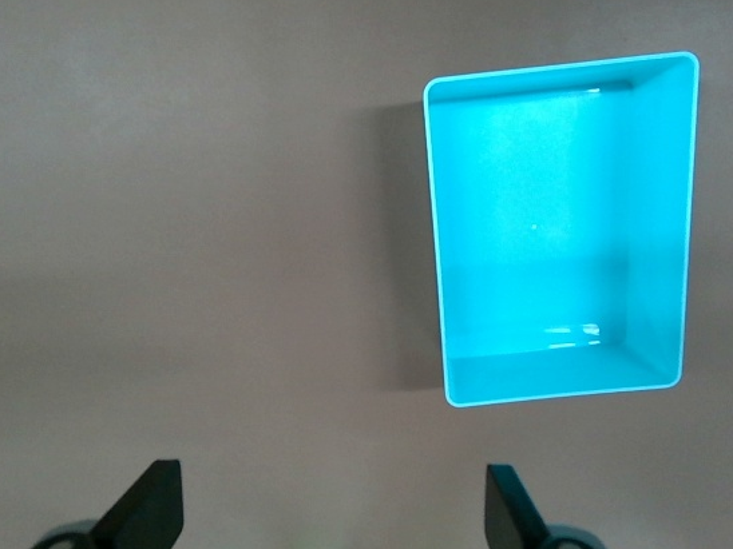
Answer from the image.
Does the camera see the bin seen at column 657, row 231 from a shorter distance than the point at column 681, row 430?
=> yes
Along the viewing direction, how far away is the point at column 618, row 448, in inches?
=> Roughly 25.5 inches.
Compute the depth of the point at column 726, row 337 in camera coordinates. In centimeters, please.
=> Estimated at 60.8 centimeters.
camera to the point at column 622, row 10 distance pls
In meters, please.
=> Approximately 0.529 meters.
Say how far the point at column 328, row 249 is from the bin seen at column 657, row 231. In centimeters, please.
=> The distance is about 35.1 centimeters.
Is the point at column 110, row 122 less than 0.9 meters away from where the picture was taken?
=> yes
